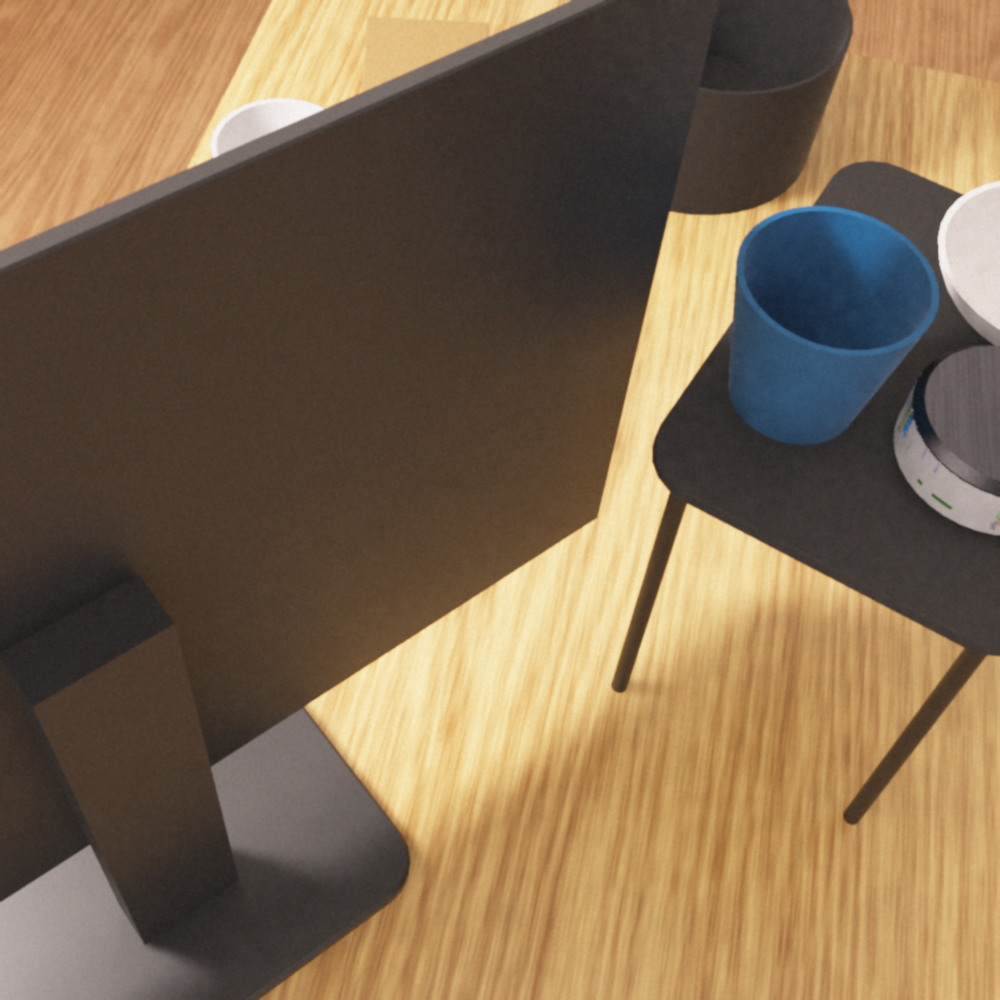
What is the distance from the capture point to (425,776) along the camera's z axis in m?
0.757

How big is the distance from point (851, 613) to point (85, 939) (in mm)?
475

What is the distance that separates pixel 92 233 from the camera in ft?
1.209

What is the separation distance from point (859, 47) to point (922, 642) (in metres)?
2.108

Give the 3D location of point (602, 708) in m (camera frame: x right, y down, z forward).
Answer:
(0.059, 0.120, 0.789)

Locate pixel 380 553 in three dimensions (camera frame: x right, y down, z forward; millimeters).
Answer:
(-54, 24, 611)

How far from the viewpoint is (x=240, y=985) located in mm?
677

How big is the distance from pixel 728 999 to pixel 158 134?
79.49 inches

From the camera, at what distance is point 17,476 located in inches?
16.43

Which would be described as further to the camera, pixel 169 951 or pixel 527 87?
pixel 169 951

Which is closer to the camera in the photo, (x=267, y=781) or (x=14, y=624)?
(x=14, y=624)

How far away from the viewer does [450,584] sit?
68.5cm

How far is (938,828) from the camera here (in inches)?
29.98

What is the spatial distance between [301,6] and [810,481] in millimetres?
736

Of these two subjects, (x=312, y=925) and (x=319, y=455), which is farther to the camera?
(x=312, y=925)

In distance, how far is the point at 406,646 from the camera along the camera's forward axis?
80.2 cm

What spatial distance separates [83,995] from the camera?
0.669 metres

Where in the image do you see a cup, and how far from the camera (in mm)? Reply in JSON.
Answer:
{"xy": [827, 303], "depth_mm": 619}
